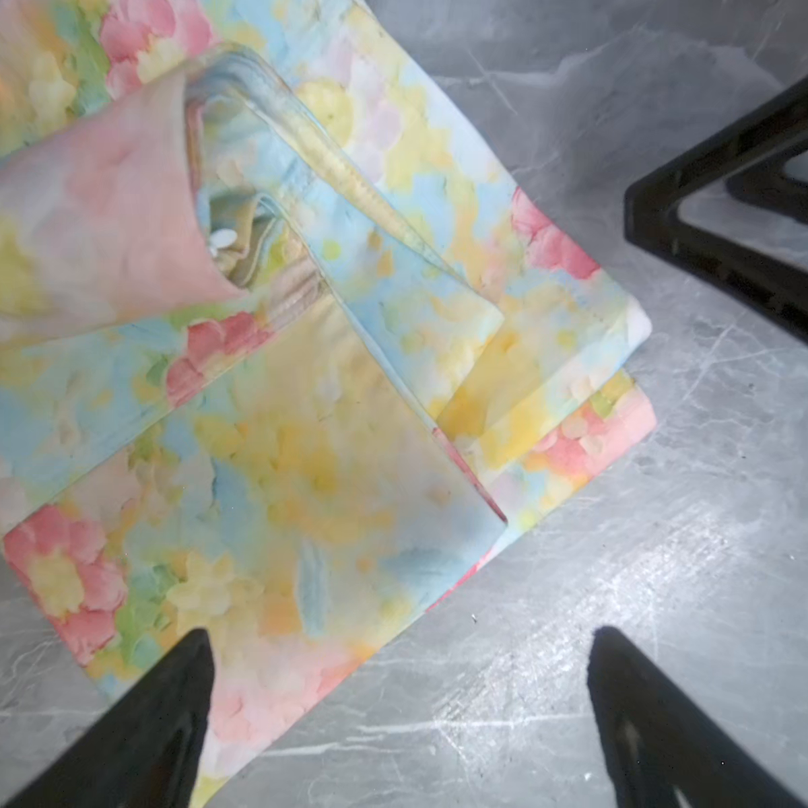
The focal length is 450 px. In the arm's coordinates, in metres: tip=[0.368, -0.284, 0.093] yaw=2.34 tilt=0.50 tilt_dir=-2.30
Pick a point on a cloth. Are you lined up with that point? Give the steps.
Cloth: at (242, 433)
Where the gripper would land: (406, 569)
Gap right in the image ≈ -0.056 m
Gap up in the image ≈ 0.042 m
Image right, in the arm's axes = (cos(yaw), sin(yaw)) = (cos(2.34), sin(2.34)) = (-0.696, 0.718)
Image up, in the arm's axes = (-sin(yaw), cos(yaw)) = (-0.718, -0.696)
Move = gap right · image right + gap up · image up = -0.056 · (-0.696, 0.718) + 0.042 · (-0.718, -0.696) = (0.009, -0.069) m
Goal = tip + move = (0.368, -0.284) + (0.009, -0.069) = (0.377, -0.353) m
Distance to move = √(0.009² + (-0.069)²) = 0.070 m
Lined up (within 0.02 m)? 0.070 ≥ 0.02, so no
